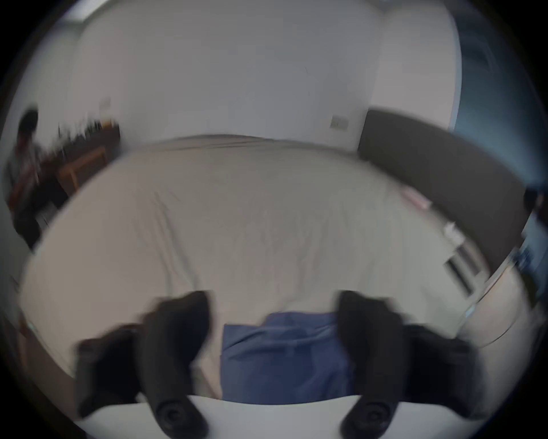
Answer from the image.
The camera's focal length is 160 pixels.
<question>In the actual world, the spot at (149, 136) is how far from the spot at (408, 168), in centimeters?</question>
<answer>205.5 cm.</answer>
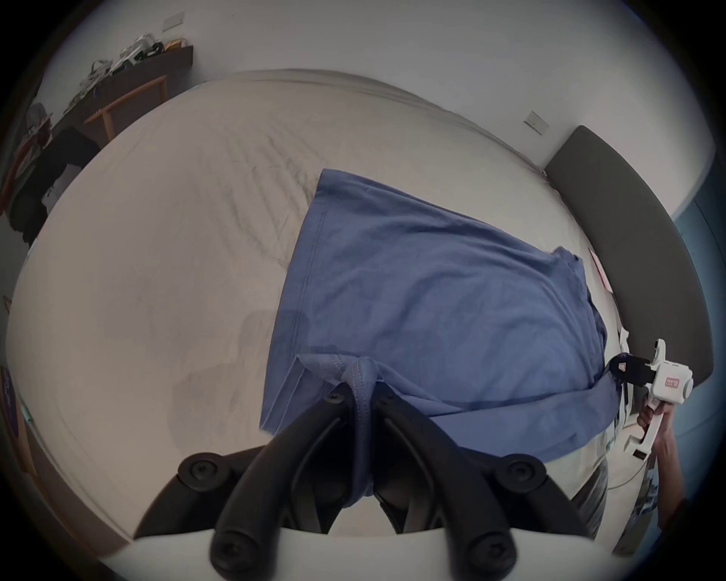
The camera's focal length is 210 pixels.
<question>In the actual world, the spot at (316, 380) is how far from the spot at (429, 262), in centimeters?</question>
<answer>16.7 cm.</answer>
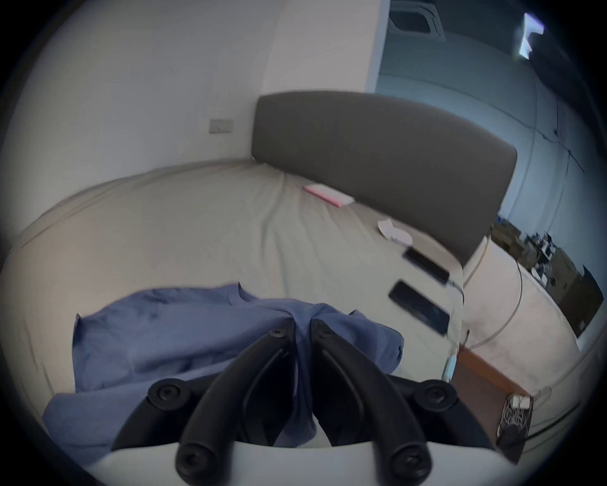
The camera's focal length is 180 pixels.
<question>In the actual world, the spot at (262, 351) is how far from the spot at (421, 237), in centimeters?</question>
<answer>67.7 cm.</answer>
